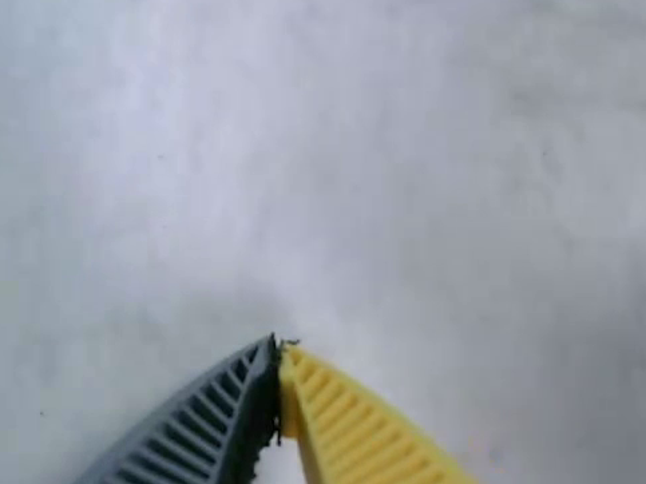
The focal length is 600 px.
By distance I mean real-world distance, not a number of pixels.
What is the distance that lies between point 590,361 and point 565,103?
2.42 inches

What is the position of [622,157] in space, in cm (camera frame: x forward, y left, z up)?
(14.4, -7.1, 2.0)

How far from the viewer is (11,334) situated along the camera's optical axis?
14.3 cm

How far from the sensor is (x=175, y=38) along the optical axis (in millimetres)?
154

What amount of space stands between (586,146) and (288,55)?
0.08 m

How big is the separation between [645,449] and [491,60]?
0.10m

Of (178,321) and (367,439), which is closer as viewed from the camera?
(367,439)

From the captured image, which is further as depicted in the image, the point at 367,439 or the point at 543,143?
the point at 543,143

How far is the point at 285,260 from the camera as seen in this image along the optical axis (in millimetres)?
144

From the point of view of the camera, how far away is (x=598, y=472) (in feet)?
0.44

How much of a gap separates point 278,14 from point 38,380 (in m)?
0.11

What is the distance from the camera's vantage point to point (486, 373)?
0.14 meters

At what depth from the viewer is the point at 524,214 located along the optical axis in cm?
14.3

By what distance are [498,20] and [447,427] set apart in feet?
0.32

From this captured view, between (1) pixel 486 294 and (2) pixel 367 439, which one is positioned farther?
(1) pixel 486 294

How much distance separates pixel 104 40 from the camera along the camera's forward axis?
15.5 centimetres

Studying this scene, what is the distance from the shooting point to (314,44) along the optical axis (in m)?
0.15

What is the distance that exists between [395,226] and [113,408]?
0.258 feet

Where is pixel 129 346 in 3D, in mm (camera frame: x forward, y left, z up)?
(142, 46, -25)

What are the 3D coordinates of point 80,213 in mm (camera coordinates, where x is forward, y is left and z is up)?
(148, 59, 7)

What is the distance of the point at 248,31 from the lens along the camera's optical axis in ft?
0.50
